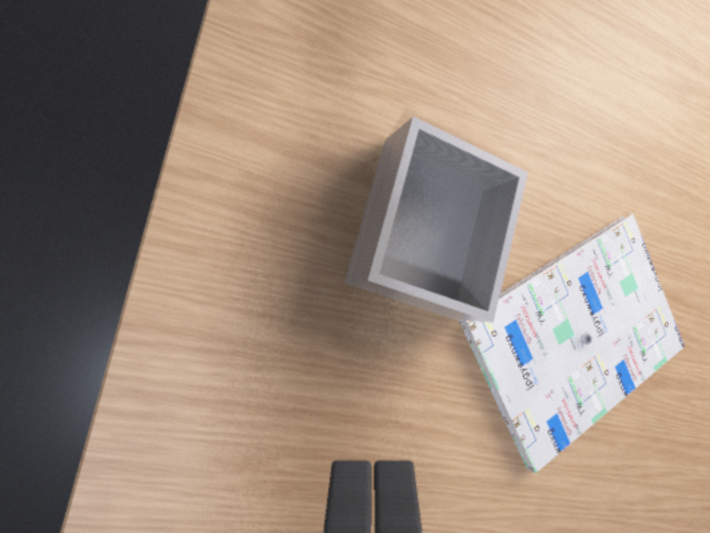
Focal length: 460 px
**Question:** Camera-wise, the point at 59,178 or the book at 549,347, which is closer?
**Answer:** book at 549,347

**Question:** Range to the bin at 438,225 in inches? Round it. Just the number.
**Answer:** 16

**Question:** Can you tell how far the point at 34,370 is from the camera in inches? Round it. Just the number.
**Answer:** 35

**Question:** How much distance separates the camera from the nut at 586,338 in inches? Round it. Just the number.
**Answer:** 17

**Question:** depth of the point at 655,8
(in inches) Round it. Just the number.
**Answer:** 21

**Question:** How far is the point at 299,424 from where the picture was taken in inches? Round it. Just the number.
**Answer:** 14

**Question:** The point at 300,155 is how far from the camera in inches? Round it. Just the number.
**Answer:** 14

